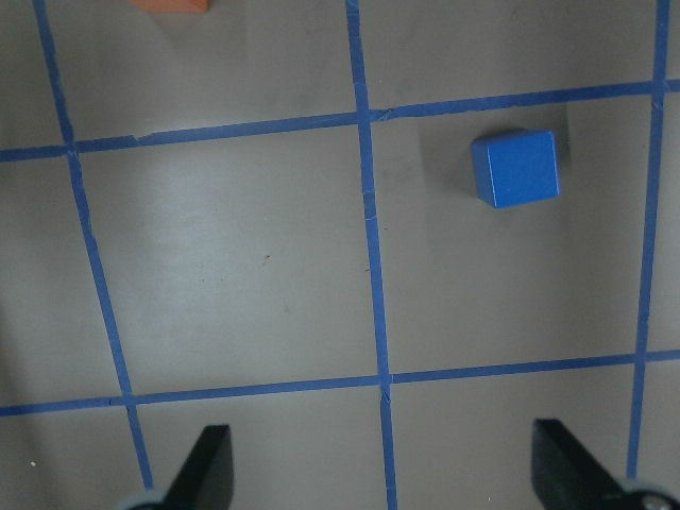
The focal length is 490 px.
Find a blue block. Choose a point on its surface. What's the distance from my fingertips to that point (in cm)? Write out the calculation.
Where the fingertips would meet: at (378, 433), depth ≈ 16.0 cm
Blue block: at (515, 164), depth ≈ 36.2 cm
Forward = object depth - fingertip depth = 36.2 - 16.0 = 20.2 cm
Right of the fingertips ≈ 11.5 cm
Down from the fingertips ≈ -12.4 cm
Distance = sqrt(forward^2 + right^2 + down^2) = sqrt(20.2^2 + 11.5^2 + (-12.4)^2) = 26.3 cm
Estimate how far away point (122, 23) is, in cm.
39.0
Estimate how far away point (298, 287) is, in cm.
44.5
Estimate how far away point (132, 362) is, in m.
0.47
